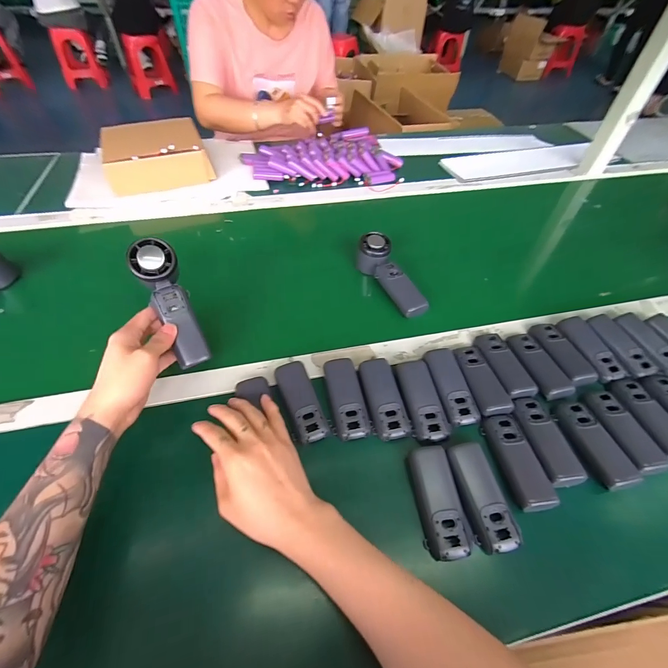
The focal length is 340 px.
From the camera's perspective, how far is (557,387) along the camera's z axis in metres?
0.439

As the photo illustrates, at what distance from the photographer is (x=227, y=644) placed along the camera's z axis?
398 mm

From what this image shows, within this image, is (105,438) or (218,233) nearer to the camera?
(105,438)

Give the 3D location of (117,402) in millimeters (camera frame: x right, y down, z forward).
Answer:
(-222, 71, 351)

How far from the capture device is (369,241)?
57.1cm

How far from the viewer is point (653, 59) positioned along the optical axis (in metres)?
0.667

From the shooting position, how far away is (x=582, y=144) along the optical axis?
888 mm

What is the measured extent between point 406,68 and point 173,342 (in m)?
1.817

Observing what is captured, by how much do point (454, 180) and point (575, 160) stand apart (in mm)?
317

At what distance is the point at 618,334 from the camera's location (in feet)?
1.649

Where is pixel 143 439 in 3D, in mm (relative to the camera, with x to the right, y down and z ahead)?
(-230, 128, 416)

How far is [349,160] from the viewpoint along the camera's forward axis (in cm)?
77.5

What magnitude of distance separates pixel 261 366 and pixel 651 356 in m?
0.544

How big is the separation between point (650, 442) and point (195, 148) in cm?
87.3

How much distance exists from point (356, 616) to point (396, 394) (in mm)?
226

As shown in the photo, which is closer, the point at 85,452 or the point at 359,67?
the point at 85,452

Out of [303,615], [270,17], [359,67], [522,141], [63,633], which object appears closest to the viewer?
[63,633]

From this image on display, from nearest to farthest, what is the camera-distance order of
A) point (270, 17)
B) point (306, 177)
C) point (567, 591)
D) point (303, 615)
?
point (303, 615) → point (567, 591) → point (306, 177) → point (270, 17)

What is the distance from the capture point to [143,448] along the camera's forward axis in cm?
41.5

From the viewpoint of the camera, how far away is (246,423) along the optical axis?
35.6cm

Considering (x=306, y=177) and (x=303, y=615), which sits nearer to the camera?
(x=303, y=615)

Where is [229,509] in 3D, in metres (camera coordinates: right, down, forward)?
(-0.097, 0.163, 0.320)

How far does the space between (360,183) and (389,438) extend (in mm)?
616
